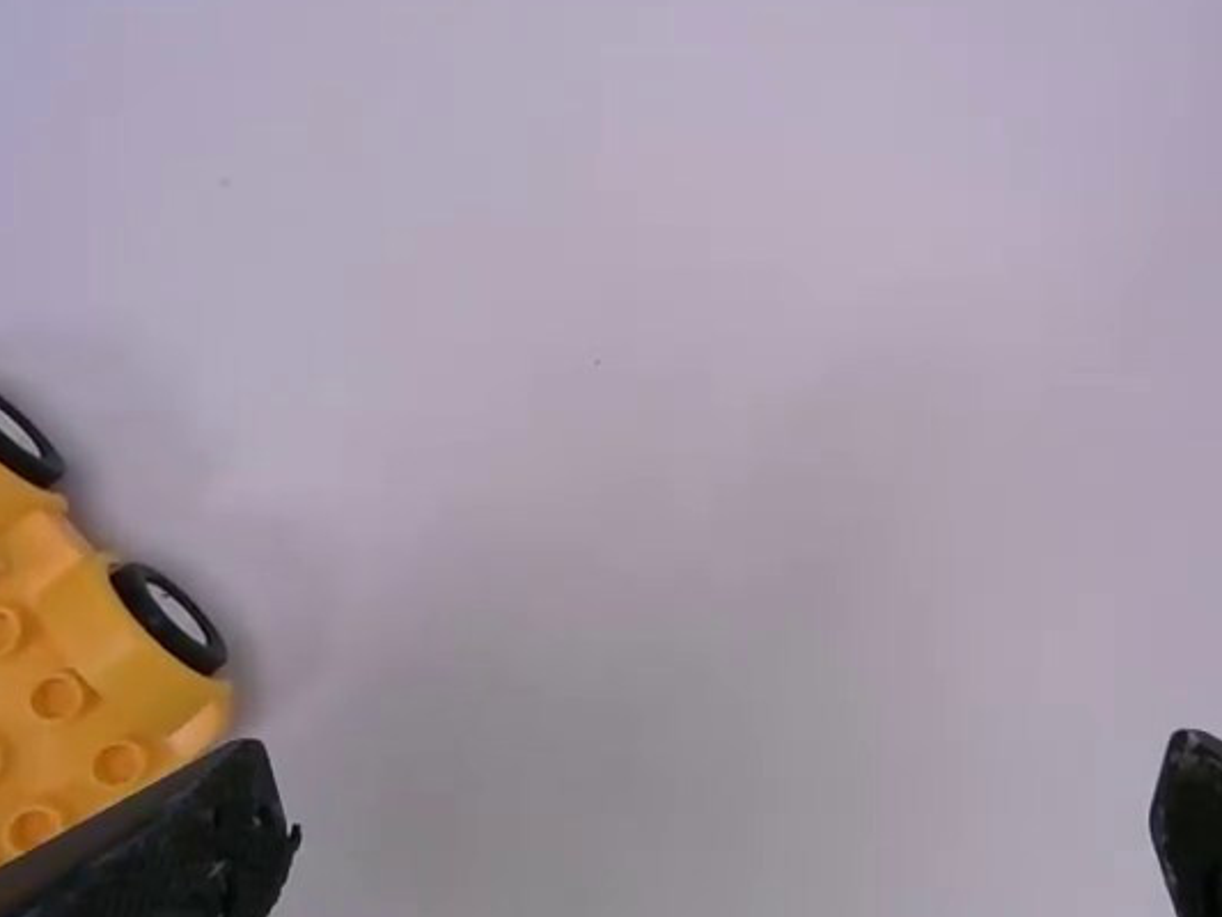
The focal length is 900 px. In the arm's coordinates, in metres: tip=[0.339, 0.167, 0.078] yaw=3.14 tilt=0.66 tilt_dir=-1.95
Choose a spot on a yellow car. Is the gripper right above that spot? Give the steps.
Yellow car: pixel (102, 693)
Going straight down, the gripper lands at: (584, 685)
Gap right in the picture ≈ -0.089 m
Gap up in the picture ≈ 0.005 m
Picture right, in the arm's axes = (cos(yaw), sin(yaw)) = (cos(3.14), sin(3.14)) = (-1.000, 0.002)
Picture up, in the arm's axes = (-sin(yaw), cos(yaw)) = (-0.002, -1.000)
Move = gap right · picture right + gap up · picture up = -0.089 · (-1.000, 0.002) + 0.005 · (-0.002, -1.000) = (0.089, -0.005) m
Goal = tip + move = (0.339, 0.167) + (0.089, -0.005) = (0.428, 0.162) m
Distance to move = √(0.089² + (-0.005)²) = 0.089 m
Lined up (within 0.02 m)? 0.089 ≥ 0.02, so no
